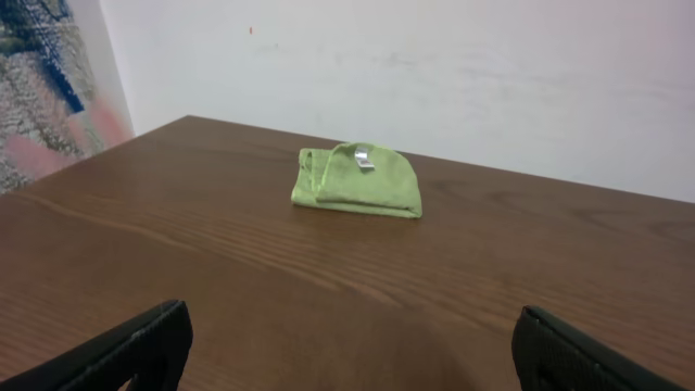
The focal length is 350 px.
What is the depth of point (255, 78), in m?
0.683
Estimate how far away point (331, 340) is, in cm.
28.9
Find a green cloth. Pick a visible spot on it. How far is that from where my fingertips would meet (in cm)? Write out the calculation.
Where the fingertips would meet: pixel (346, 321), depth ≈ 9.5 cm
Green cloth: pixel (377, 190), depth ≈ 45.2 cm
Forward = object depth − fingertip depth = 45.2 − 9.5 = 35.7 cm
Right of the fingertips ≈ 3.6 cm
Down from the fingertips ≈ -4.1 cm
Total distance = √(forward² + right² + down²) = √(35.7² + 3.6² + (-4.1)²) = 36.1 cm
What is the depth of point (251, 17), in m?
0.630
